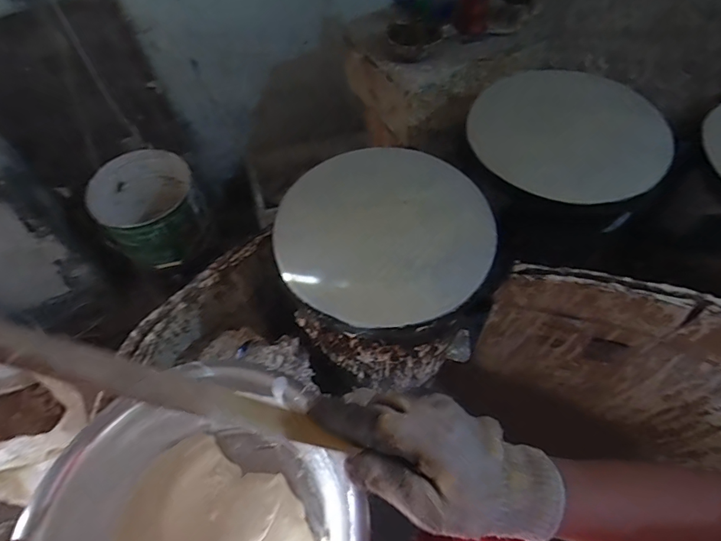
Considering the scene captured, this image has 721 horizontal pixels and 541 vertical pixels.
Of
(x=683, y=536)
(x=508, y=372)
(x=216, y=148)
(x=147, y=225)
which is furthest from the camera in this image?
(x=216, y=148)

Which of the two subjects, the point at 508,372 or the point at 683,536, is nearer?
the point at 683,536

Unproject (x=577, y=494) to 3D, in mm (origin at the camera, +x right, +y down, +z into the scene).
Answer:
(153, 157, 306)

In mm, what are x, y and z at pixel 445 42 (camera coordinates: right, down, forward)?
(212, -567, 1083)

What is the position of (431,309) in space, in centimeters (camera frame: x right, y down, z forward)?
(11.4, 6.2, 69.3)

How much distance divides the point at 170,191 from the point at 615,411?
1.659 meters

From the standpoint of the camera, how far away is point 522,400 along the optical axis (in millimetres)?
1533

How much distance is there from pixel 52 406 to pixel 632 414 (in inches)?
62.25

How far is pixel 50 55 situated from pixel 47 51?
13 mm

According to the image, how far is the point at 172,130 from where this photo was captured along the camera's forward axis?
1.494 m

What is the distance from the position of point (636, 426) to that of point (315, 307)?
3.836 feet

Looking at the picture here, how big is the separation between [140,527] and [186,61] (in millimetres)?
1321

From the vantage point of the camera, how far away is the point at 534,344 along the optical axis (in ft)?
4.070

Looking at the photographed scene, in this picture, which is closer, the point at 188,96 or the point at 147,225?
the point at 147,225

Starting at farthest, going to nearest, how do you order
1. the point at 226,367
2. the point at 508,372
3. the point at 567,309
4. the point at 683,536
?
1. the point at 508,372
2. the point at 567,309
3. the point at 226,367
4. the point at 683,536

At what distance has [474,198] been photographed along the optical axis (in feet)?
2.655

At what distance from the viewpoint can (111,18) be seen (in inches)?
47.63

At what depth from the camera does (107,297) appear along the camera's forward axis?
1674 millimetres

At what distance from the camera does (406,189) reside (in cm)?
81.8

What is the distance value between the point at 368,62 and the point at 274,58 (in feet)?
1.890

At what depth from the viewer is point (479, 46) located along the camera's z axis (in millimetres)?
1178

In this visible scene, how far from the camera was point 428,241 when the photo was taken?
2.515ft

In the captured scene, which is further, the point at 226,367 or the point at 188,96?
the point at 188,96
